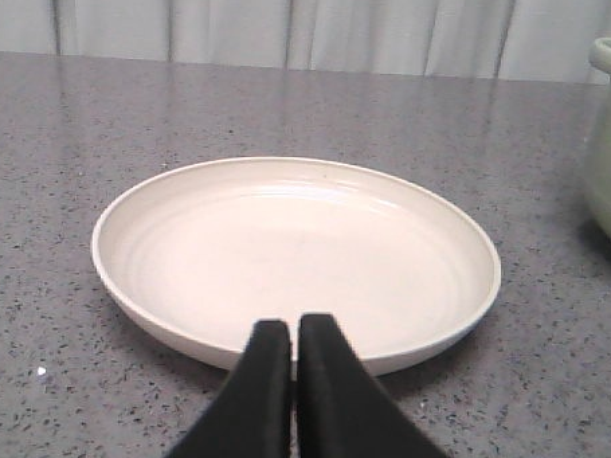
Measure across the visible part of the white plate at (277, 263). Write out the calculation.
True size ≈ 18.7 cm
Endpoints: (91, 257), (500, 271)
Size in pixels = sqrt((500 - 91)^2 + (271 - 257)^2) = 409 px
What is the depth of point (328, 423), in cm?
8.2
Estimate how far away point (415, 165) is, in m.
0.500
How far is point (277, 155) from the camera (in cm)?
50.3
